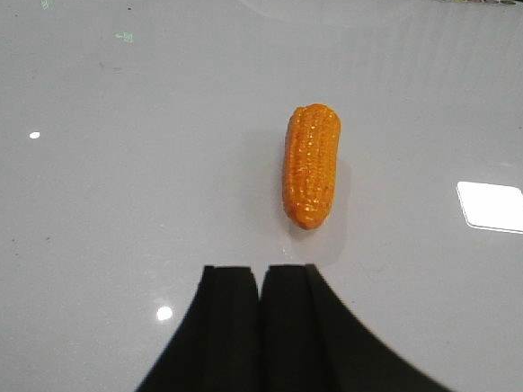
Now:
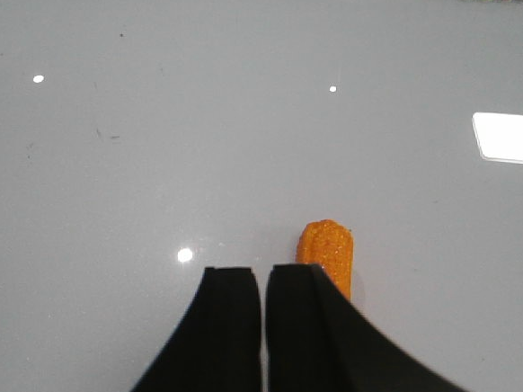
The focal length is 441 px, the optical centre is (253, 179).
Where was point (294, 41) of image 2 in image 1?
[287, 19]
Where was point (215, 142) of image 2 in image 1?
[211, 76]
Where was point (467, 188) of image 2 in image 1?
[448, 112]
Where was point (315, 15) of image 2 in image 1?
[307, 5]
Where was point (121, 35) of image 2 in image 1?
[128, 9]
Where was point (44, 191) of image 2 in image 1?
[45, 100]
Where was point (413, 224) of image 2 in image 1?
[397, 132]
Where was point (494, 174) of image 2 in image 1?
[472, 104]
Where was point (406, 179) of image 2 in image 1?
[390, 104]
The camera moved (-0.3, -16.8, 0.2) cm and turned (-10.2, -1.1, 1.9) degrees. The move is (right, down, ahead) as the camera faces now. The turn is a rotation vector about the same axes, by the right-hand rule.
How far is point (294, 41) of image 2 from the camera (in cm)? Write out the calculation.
Match in image 1: (287, 19)
Lens distortion: small
Without the rotation = (287, 19) rotated by (10.2, 1.1, -1.9) degrees = (292, -79)
Parallax in y = -79 - 41 = -120 px
Pixels from centre = -79 - 179 = -258 px
Depth = (focal length * move down - pixels from centre * move ahead) / parallax = (441 * (-16.8) - (-258) * 0.2) / (-120) = (-7408.8 - (-51.6)) / (-120) = -7357.2 / (-120) = 61.3 cm
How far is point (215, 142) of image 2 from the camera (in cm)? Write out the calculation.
Match in image 1: (211, 76)
Lens distortion: small
Without the rotation = (211, 76) rotated by (10.2, 1.1, -1.9) degrees = (212, -10)
Parallax in y = -10 - 142 = -152 px
Pixels from centre = -10 - 179 = -189 px
Depth = (focal length * move down - pixels from centre * move ahead) / parallax = (441 * (-16.8) - (-189) * 0.2) / (-152) = (-7408.8 - (-37.8)) / (-152) = -7371 / (-152) = 48.5 cm
